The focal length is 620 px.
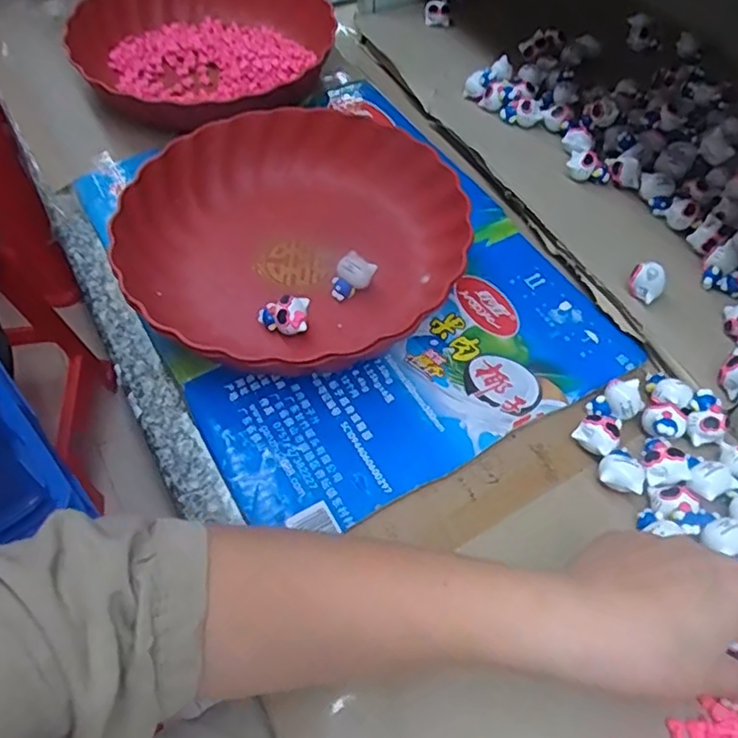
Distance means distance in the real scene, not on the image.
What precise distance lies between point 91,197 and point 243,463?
29.3 cm

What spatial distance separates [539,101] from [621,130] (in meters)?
0.08

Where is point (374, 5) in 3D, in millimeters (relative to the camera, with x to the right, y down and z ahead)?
(6, -390, 672)

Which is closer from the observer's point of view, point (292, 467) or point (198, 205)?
point (292, 467)

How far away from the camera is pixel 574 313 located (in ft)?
1.50

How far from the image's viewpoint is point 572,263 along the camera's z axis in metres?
0.47

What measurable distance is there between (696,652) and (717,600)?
0.92 inches

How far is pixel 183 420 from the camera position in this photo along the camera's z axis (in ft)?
1.37

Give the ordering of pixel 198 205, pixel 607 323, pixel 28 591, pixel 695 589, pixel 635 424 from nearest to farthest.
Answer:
pixel 28 591 → pixel 695 589 → pixel 635 424 → pixel 607 323 → pixel 198 205

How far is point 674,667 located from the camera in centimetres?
24.7

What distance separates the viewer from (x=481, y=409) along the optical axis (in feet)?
1.34

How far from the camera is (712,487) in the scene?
1.184 feet

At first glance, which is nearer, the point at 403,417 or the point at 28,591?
the point at 28,591

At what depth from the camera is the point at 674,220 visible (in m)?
0.48

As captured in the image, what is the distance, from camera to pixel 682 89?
1.841 ft

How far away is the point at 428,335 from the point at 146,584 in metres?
0.26

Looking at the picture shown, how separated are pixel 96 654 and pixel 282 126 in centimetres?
41.0

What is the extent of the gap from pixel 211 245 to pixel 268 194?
0.07 meters

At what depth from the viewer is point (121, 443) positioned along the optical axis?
4.413 ft

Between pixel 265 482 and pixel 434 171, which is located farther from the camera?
pixel 434 171

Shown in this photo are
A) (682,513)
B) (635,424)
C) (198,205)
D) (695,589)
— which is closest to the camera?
(695,589)

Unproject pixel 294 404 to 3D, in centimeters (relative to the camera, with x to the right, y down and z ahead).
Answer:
(-4.9, 2.3, 41.1)

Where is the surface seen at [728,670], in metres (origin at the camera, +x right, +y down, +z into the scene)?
(0.162, 0.135, 0.274)
